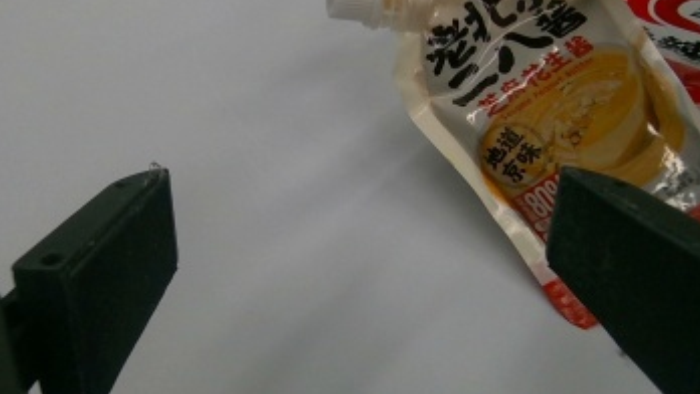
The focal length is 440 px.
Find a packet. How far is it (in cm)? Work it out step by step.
Pixel: (544, 89)
Edge pixels: (458, 167), (638, 28)
Size in the image = sqrt((638 - 458)**2 + (167 - 28)**2) = 227 px
Real size ~ 8.3 cm
Depth = focal length * real size / size in the image = 440 * 8.3 / 227 = 16.1 cm
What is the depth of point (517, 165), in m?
0.17
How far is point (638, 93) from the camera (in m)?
0.16
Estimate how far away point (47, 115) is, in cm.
23.3
